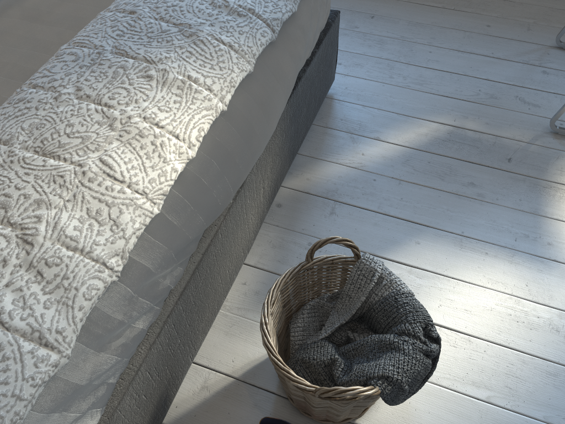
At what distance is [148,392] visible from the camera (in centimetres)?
98

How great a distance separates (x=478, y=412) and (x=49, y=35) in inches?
52.4

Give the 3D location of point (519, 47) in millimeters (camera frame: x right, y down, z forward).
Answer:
(985, -722, 2034)

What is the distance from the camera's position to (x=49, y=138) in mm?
855

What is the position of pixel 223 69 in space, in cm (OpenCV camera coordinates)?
(-12, -32, 103)

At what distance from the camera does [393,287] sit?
40.0 inches

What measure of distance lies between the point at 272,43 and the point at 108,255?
69 centimetres

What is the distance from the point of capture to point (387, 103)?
183cm

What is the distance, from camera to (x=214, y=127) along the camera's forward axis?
1003 millimetres

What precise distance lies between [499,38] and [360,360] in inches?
67.0

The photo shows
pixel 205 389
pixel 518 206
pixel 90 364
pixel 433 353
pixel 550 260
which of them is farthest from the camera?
pixel 518 206

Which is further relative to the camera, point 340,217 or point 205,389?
point 340,217

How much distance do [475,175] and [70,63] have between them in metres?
1.24

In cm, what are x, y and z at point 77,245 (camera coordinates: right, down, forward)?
(-31, 4, 75)

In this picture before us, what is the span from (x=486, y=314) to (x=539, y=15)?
1.58 metres

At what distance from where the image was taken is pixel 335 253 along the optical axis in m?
1.42

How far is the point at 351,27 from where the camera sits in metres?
2.14

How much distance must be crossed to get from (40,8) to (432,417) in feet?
4.50

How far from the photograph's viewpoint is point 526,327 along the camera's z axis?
4.18ft

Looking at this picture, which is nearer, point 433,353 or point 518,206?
point 433,353

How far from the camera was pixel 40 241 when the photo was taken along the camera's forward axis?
74 cm

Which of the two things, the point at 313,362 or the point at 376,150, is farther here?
the point at 376,150

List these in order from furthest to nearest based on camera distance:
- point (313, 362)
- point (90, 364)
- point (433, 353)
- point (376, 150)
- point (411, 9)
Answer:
1. point (411, 9)
2. point (376, 150)
3. point (313, 362)
4. point (433, 353)
5. point (90, 364)
